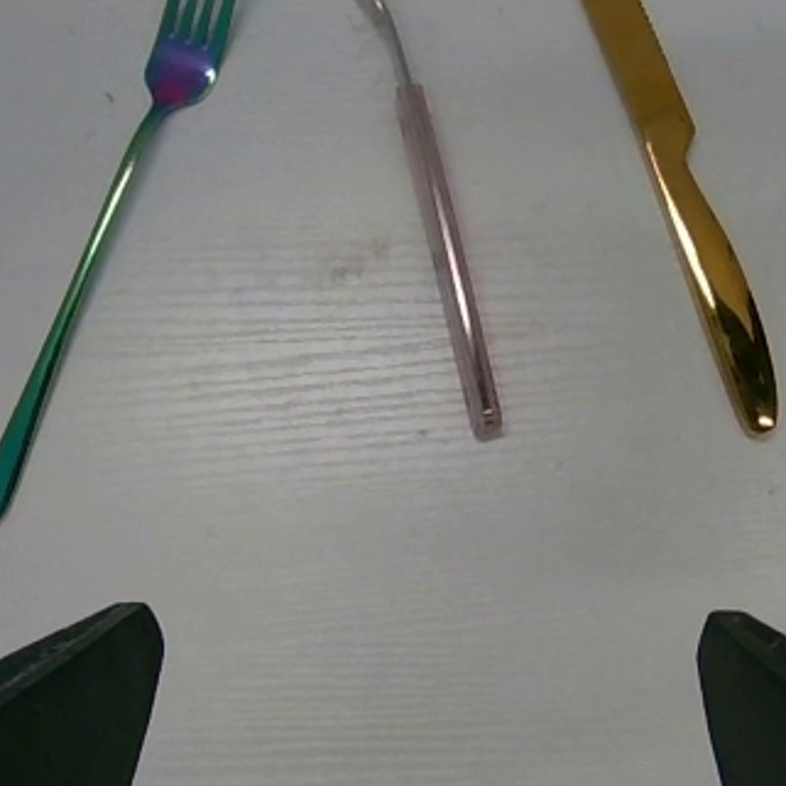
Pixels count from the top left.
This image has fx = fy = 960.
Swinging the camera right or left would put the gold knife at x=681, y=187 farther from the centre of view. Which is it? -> left
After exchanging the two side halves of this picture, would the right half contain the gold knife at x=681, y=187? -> no
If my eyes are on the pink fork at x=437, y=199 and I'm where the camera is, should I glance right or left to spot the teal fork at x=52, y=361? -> left
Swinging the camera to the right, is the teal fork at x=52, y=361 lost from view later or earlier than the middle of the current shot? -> earlier
